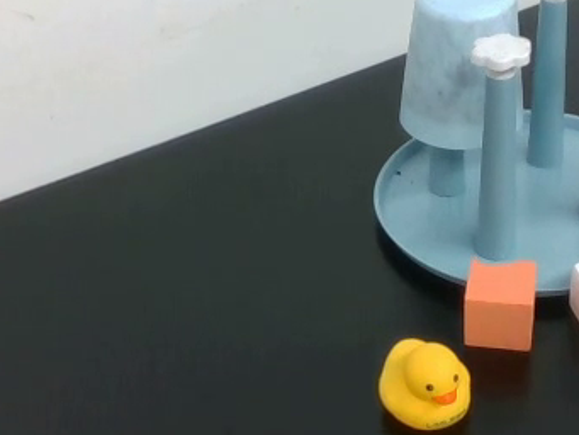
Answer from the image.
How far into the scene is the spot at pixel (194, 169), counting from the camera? ~75cm
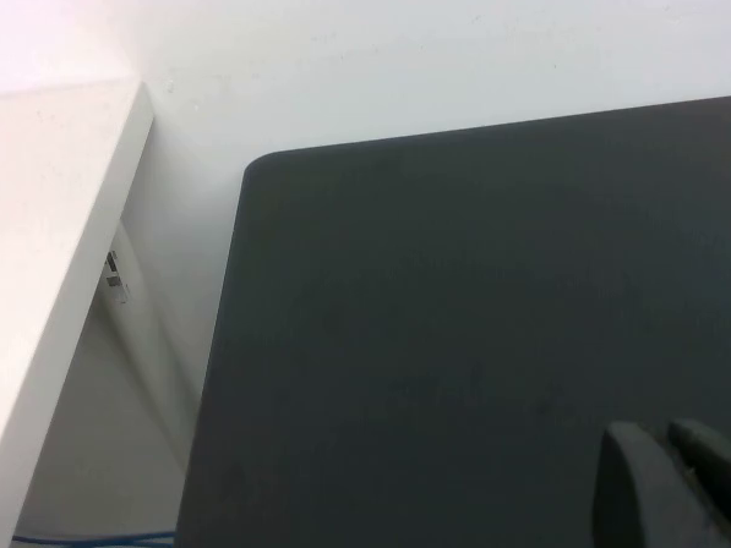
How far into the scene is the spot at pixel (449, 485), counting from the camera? ~38cm
